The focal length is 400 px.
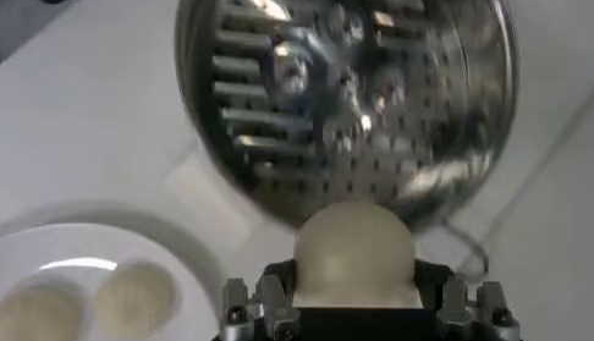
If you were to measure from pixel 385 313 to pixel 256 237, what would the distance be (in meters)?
0.367

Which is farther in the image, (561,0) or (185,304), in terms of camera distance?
(561,0)

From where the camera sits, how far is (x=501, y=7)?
0.341 meters

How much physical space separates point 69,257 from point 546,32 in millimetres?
722

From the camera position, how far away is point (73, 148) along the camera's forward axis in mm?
476

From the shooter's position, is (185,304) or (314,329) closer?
(314,329)

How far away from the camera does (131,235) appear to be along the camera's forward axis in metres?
0.475

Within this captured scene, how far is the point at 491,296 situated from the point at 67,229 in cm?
44.5

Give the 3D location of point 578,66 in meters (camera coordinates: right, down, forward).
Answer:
(0.453, -0.167, 0.599)

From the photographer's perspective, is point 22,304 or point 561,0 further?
point 561,0

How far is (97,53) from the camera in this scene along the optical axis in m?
0.480

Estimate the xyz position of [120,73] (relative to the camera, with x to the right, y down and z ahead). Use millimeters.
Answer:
(-202, -111, 484)

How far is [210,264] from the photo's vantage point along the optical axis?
504mm

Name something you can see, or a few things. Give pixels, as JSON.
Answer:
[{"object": "bun", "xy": [353, 247]}]

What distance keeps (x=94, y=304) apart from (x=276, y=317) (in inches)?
16.05

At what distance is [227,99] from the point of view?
378 mm

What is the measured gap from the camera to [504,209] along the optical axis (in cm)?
57.8

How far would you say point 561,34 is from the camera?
59.2cm
